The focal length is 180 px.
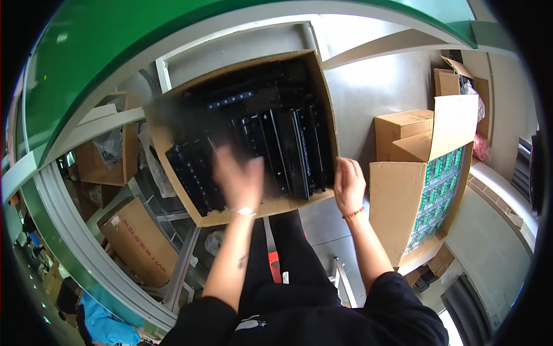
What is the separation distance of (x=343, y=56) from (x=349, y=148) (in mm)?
592

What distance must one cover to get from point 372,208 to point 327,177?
0.386 m

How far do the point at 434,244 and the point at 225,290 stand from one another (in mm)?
1389

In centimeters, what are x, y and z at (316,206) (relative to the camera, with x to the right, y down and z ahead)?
(29.0, 21.8, 117.4)

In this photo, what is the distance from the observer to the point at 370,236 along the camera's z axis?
321mm

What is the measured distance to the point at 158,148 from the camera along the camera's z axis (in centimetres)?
41.3

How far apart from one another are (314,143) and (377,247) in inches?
11.74

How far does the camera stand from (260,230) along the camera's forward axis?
73.5 centimetres

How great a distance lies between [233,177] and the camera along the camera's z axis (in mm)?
351

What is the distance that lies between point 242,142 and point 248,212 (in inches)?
8.88

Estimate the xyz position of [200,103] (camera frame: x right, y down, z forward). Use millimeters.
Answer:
(-200, -192, 422)

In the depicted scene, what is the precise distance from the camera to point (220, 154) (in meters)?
0.368

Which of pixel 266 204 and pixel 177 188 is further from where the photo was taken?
pixel 266 204

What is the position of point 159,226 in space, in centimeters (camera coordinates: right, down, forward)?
(-69.1, 31.0, 87.5)

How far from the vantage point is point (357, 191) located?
0.351 m

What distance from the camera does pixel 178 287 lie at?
50.0 cm

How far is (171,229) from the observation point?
103.9cm

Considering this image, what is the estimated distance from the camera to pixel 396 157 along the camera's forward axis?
72.6 centimetres

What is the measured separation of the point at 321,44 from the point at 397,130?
545mm
